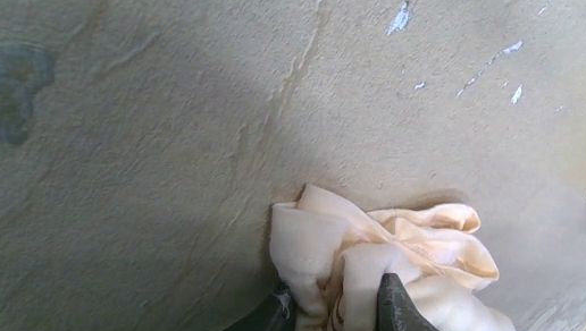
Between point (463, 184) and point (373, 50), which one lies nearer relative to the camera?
point (373, 50)

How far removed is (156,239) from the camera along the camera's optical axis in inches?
4.54

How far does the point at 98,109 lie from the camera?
95 millimetres

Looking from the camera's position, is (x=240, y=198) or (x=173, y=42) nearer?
(x=173, y=42)

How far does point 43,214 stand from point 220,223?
0.038 metres

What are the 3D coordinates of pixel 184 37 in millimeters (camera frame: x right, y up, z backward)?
(-19, 23, -96)

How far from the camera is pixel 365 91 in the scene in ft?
0.417

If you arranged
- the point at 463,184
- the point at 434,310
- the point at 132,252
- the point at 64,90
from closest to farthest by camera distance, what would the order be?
the point at 64,90 < the point at 132,252 < the point at 434,310 < the point at 463,184

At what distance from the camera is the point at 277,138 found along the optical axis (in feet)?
0.393

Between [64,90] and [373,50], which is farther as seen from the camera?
[373,50]

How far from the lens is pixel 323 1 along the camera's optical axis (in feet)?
0.353

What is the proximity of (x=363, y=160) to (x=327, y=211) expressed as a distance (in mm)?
19

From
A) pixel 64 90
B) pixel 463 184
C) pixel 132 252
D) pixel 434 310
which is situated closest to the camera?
pixel 64 90

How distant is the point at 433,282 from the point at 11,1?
0.130 m

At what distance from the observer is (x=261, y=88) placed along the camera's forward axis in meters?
0.111

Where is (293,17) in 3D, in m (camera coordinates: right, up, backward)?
(0.001, 0.031, -0.106)

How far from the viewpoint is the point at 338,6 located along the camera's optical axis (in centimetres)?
11.0

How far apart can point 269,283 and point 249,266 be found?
0.46 inches

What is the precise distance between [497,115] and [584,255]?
0.726 ft

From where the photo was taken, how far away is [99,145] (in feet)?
0.321

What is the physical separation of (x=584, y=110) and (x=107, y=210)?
197 millimetres

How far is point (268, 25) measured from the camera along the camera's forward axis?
104 mm

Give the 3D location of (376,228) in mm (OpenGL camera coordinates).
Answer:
(26, -19, -148)
